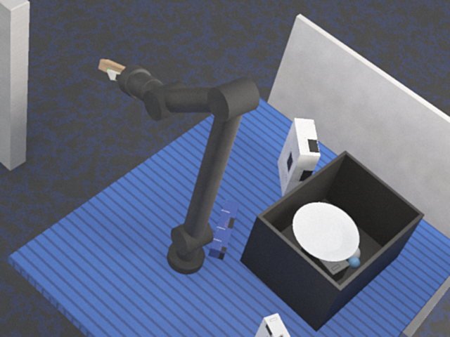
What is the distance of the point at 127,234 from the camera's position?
2.34 m

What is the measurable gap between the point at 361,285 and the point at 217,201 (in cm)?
50.3

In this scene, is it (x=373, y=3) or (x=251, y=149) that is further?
(x=373, y=3)

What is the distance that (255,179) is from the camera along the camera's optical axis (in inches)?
101.44

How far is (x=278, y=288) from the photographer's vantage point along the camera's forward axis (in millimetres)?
2289

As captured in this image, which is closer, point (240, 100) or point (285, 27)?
point (240, 100)

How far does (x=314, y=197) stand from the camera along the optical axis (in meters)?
2.48

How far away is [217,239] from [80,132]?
1464mm

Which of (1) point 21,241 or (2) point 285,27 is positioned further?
(2) point 285,27

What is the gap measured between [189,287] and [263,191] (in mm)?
441

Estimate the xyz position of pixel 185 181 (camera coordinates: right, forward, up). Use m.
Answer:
(-0.120, 2.514, -0.040)

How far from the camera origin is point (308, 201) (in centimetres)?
245.9

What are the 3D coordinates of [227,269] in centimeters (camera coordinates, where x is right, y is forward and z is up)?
(0.7, 233.3, -29.1)

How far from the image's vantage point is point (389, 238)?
2.46 metres

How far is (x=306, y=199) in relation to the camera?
2420 millimetres

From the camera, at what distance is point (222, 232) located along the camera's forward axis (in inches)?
93.12

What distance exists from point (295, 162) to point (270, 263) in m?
0.34

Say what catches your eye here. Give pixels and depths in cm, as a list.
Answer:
- box (223, 229): 237.1 cm
